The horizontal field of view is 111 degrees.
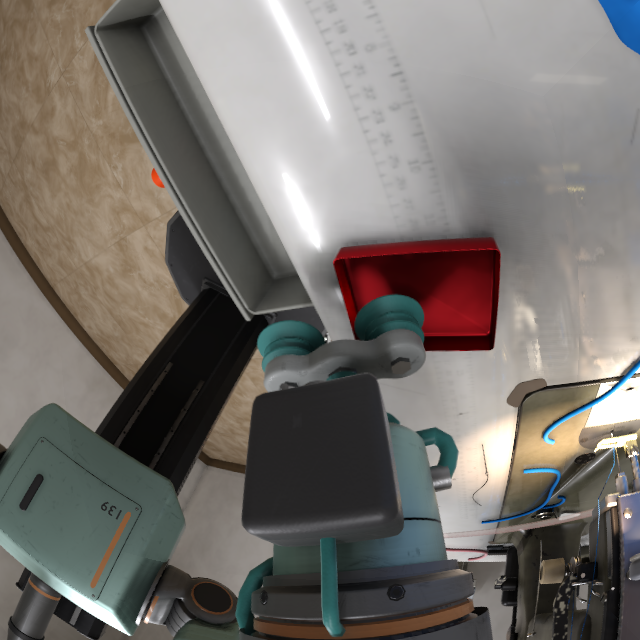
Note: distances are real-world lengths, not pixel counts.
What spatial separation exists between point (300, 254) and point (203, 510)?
3.150m

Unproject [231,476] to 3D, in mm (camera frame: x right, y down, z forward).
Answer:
(-824, 1457, 2768)

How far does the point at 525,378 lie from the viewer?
17.6 centimetres

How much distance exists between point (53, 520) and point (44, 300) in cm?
222.0

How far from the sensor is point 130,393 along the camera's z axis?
0.652m

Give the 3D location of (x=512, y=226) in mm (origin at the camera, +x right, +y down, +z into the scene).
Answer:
(83, -40, 123)

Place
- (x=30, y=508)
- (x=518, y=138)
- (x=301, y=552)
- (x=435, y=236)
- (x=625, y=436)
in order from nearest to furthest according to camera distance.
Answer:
(x=301, y=552) → (x=518, y=138) → (x=435, y=236) → (x=625, y=436) → (x=30, y=508)

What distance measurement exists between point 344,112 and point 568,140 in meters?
0.091

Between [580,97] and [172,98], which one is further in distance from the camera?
[172,98]

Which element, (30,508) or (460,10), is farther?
(30,508)

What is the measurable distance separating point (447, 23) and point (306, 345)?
145mm

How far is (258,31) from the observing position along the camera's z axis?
0.096m

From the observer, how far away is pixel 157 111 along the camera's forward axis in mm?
194

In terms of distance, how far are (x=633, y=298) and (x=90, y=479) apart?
2.004 feet

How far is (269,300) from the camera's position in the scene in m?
0.282

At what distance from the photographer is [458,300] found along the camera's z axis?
156mm

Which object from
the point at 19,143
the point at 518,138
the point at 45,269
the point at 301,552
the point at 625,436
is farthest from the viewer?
the point at 45,269

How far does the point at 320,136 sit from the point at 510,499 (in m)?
0.394

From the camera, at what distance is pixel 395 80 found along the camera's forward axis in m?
0.099

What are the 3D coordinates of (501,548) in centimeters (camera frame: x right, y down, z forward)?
(33.7, 42.4, 44.5)

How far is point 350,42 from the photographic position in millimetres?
93

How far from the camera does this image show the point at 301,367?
134mm

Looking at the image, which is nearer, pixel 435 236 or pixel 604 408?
pixel 435 236
